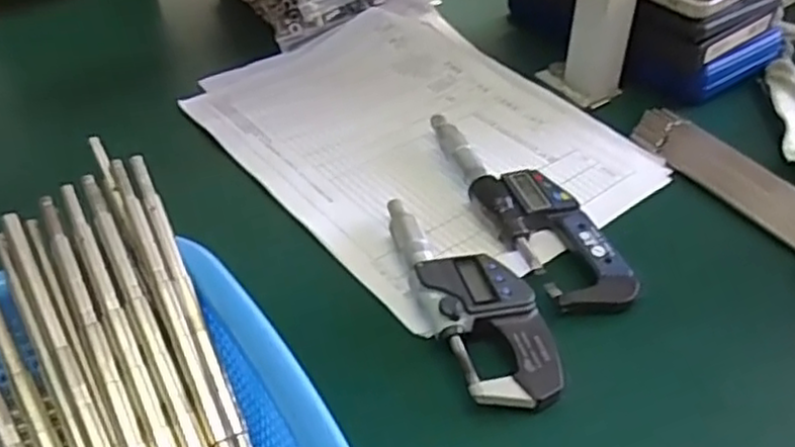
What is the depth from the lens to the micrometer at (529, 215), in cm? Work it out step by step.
Edges: (438, 114), (612, 311)
True size across the view ≈ 16.2 cm
Size in pixels = √((612 − 438)² + (311 − 114)²) = 263 px
Focal length ≈ 730 px
Distance = focal length × true size / size in pixels = 730 × 16.2 / 263 = 45.0 cm
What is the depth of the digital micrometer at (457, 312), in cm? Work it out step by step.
Edges: (395, 198), (517, 407)
True size across the view ≈ 13.1 cm
Size in pixels = √((517 − 395)² + (407 − 198)²) = 242 px
Distance = focal length × true size / size in pixels = 730 × 13.1 / 242 = 39.5 cm
